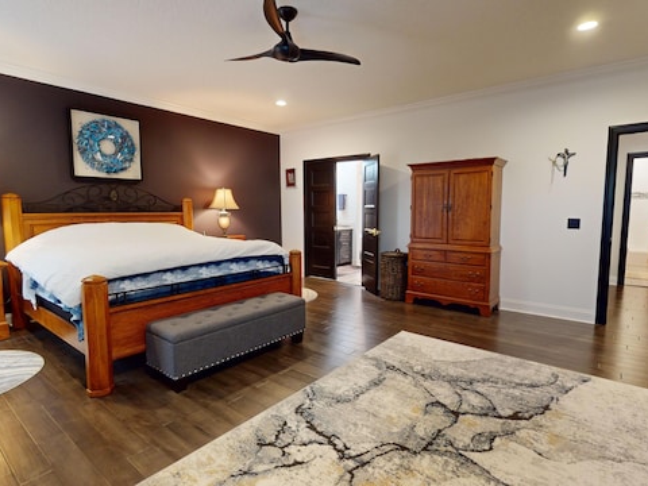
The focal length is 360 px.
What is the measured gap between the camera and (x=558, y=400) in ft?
7.59

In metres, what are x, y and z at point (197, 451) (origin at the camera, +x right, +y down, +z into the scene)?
(-0.65, 1.08, 1.88)

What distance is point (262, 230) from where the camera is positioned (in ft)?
21.3

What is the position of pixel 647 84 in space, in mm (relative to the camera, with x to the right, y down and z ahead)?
(3181, -1559, 3450)

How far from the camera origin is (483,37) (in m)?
2.96

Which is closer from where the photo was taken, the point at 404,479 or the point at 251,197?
the point at 404,479

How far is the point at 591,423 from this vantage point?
206cm

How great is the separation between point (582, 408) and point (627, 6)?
277 cm

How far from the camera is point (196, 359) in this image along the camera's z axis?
252 centimetres

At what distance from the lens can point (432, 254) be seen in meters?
4.48

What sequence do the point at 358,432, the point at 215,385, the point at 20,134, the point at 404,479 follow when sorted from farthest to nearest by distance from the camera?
1. the point at 20,134
2. the point at 215,385
3. the point at 358,432
4. the point at 404,479

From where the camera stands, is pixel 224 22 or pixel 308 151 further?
pixel 308 151

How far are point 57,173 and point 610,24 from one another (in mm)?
5488

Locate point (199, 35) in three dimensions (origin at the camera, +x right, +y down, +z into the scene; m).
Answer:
(-1.04, -1.73, 3.02)

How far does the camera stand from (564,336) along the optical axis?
348 cm

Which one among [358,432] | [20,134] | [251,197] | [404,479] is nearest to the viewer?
[404,479]

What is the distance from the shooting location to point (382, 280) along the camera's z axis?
5.00 meters

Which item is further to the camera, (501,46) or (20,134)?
(20,134)

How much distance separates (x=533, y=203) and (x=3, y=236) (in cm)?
584

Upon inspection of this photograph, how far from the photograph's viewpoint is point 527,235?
4.26m

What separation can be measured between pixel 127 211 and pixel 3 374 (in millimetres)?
2358

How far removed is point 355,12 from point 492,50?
1428 millimetres

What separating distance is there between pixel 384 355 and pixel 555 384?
1.25 meters
